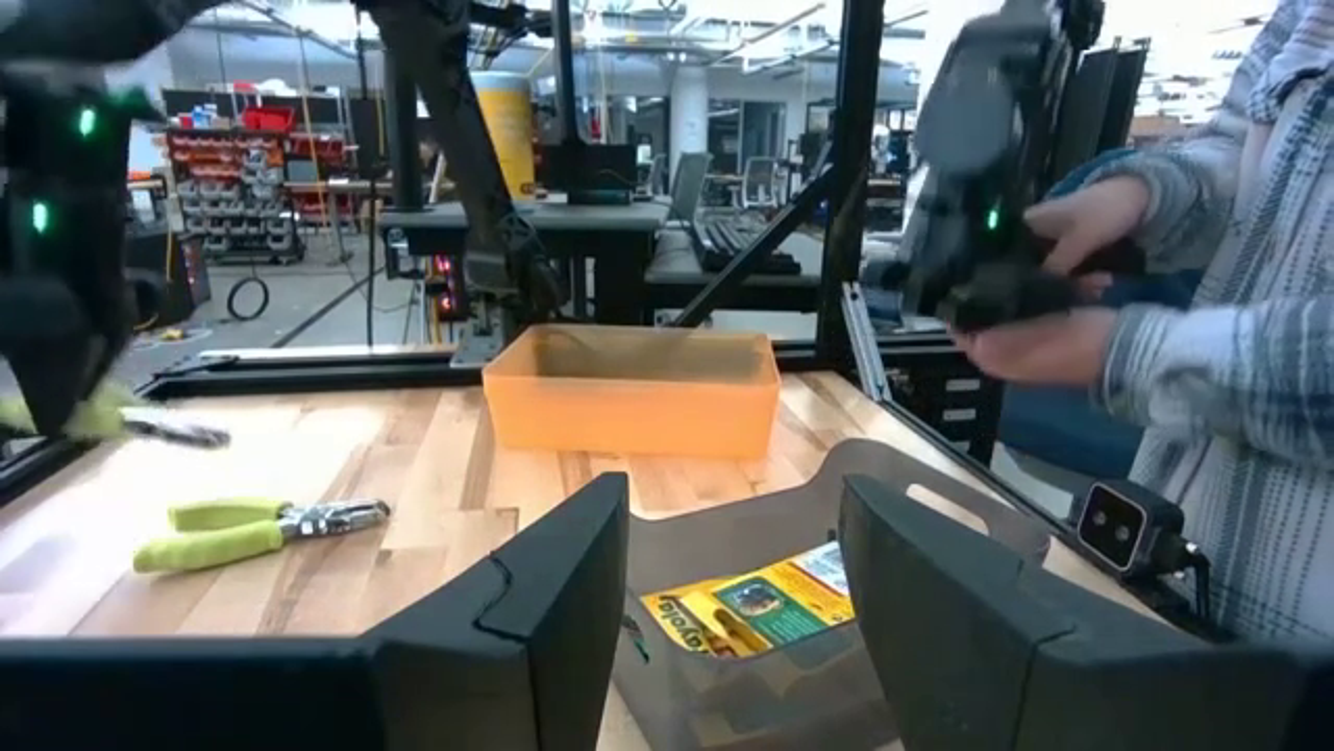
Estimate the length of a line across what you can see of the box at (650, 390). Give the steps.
Real size ≈ 24.4 cm
Edges: (483, 383), (777, 397)
Size in pixels = √((777 − 483)² + (397 − 383)²) = 294 px
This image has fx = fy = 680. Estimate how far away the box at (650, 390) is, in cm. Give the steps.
Distance from the camera = focal length × real size / size in pixels = 680 × 24.4 / 294 = 56.4 cm
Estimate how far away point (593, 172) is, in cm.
110.2
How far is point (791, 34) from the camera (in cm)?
390.1
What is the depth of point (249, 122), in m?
3.974
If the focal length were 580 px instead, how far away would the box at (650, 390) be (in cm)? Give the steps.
Distance from the camera = focal length × real size / size in pixels = 580 × 24.4 / 294 = 48.1 cm
